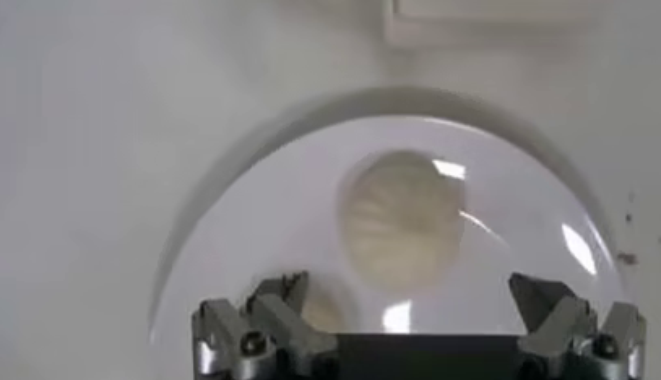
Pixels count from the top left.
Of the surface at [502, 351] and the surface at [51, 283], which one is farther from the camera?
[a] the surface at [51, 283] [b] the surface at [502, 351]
a
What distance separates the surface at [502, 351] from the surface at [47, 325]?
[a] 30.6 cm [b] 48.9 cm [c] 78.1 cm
a
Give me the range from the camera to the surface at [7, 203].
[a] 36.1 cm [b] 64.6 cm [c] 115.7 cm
a
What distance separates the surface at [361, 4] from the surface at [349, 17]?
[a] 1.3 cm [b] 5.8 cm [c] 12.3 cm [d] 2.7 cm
a
